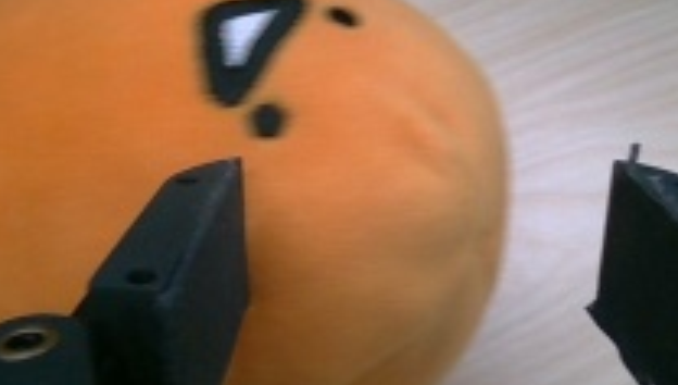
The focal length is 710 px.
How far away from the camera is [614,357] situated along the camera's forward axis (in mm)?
193

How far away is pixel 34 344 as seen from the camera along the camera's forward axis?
0.068 m

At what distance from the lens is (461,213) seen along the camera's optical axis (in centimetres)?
11.2

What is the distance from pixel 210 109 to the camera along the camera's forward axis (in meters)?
0.100

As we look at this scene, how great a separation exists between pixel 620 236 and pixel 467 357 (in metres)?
0.104

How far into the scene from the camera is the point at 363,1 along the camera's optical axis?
0.382 ft

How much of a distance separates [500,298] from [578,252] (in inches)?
1.16

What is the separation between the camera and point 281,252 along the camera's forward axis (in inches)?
4.06

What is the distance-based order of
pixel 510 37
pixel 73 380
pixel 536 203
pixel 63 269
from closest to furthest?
pixel 73 380, pixel 63 269, pixel 536 203, pixel 510 37

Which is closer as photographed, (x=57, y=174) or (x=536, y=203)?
(x=57, y=174)

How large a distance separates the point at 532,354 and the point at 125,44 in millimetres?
138

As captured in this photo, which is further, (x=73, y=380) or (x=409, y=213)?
(x=409, y=213)

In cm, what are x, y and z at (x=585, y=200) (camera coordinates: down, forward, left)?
(0.3, 22.3, -7.9)

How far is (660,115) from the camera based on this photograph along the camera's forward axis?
9.53 inches

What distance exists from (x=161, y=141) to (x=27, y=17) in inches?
1.30

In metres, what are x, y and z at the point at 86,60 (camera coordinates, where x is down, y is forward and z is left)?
(-0.022, 0.118, 0.041)

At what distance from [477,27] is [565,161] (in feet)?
0.228

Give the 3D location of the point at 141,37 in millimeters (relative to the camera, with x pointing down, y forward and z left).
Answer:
(-24, 110, 30)

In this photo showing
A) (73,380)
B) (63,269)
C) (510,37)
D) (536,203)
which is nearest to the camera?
(73,380)

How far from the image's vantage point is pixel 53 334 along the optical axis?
67mm

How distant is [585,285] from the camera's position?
0.206 m

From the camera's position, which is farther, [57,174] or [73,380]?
[57,174]

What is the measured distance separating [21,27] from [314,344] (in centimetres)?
6.6
